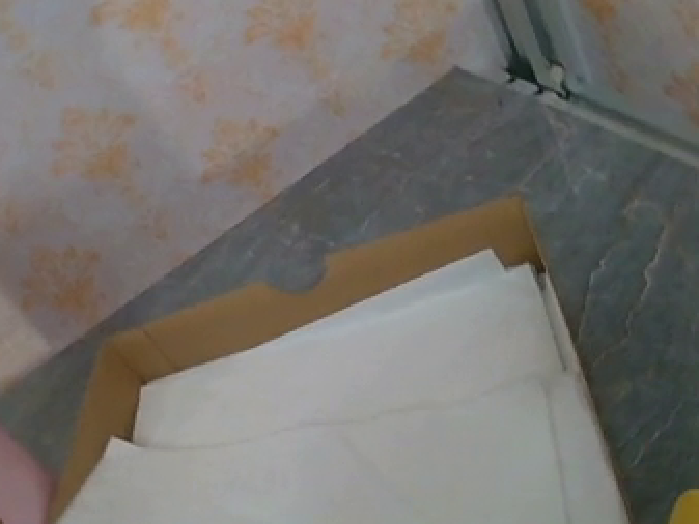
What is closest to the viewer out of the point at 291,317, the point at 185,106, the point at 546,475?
the point at 546,475

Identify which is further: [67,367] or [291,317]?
[67,367]

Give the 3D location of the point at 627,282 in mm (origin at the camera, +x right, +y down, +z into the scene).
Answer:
(118, 8, 364)

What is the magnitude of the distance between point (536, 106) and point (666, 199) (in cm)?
12.1

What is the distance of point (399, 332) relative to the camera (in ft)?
1.190

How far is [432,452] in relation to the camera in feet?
1.012

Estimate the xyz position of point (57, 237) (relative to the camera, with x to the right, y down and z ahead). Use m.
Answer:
(-0.185, -0.015, 0.496)

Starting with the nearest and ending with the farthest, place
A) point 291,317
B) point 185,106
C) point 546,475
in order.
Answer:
point 546,475 → point 291,317 → point 185,106

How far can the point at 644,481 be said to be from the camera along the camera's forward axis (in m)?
0.297

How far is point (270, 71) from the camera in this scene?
0.508 m

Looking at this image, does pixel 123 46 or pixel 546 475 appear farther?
pixel 123 46

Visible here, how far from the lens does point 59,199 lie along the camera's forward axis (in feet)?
1.595

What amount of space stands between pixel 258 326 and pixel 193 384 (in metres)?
0.044

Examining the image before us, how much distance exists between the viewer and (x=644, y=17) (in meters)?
0.471

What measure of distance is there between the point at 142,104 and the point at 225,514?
0.264 m

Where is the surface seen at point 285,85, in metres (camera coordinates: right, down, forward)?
(-0.042, -0.113, 0.517)

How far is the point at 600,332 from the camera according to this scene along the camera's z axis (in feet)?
1.147

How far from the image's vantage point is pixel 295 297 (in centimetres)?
37.9

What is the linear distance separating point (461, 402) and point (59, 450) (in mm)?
245

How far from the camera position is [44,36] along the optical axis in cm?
44.0

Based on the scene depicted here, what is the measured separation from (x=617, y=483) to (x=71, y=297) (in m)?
0.367

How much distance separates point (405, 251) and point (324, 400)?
74mm

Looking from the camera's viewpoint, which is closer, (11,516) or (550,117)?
(11,516)
